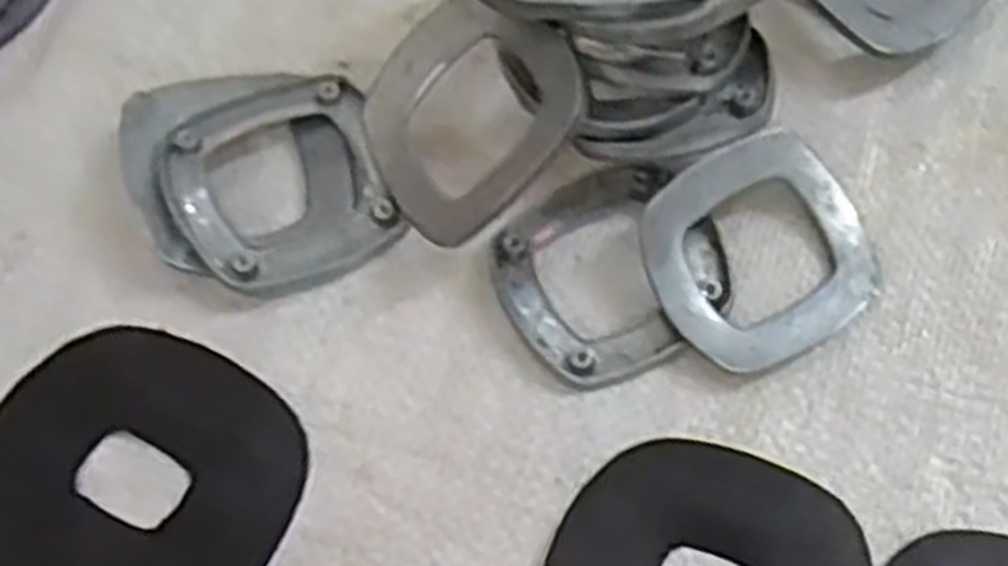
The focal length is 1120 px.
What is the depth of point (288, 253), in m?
0.30
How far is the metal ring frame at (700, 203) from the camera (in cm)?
30.4
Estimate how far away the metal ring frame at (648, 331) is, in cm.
30.7
